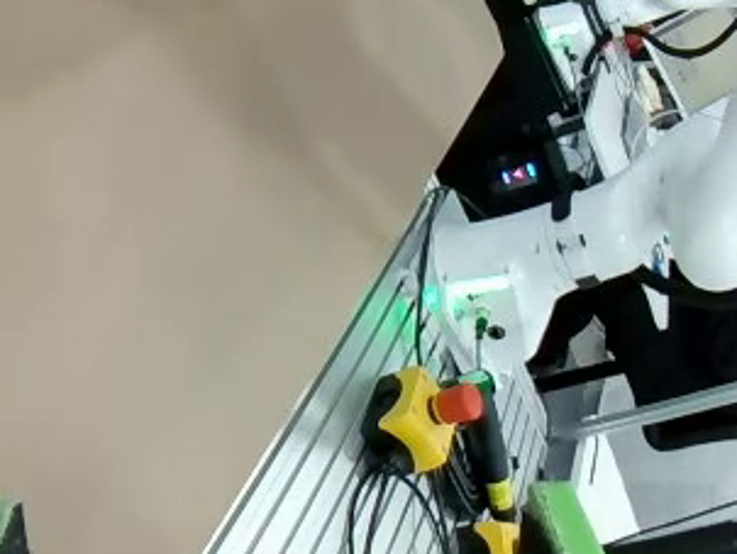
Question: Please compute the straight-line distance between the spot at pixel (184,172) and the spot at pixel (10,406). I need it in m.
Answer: 0.182 m

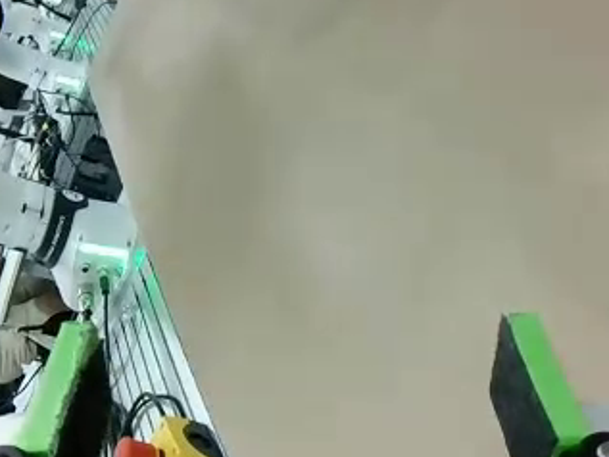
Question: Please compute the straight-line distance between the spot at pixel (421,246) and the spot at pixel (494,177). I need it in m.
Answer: 0.049 m

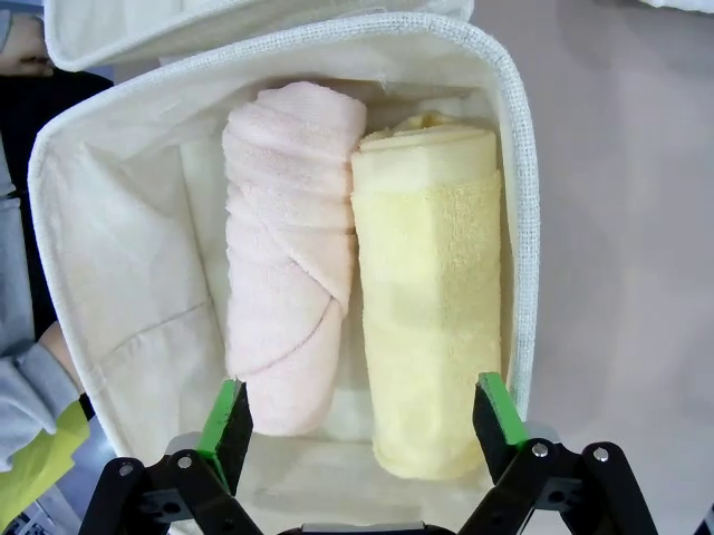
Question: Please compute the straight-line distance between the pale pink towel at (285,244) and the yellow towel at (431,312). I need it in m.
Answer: 0.082 m

